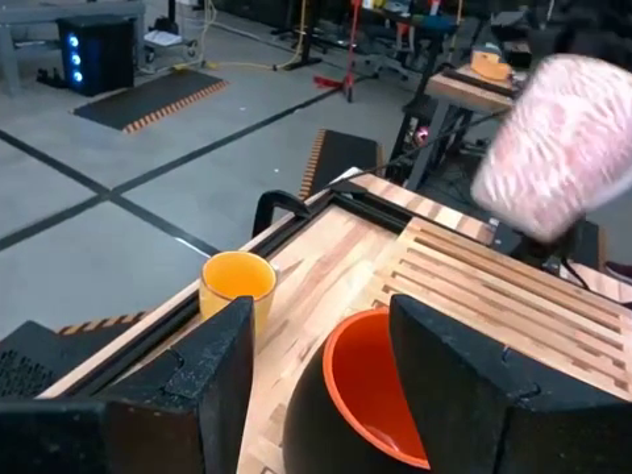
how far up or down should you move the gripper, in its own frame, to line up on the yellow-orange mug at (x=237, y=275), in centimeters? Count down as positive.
16.6

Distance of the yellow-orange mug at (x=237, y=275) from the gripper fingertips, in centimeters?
42.5

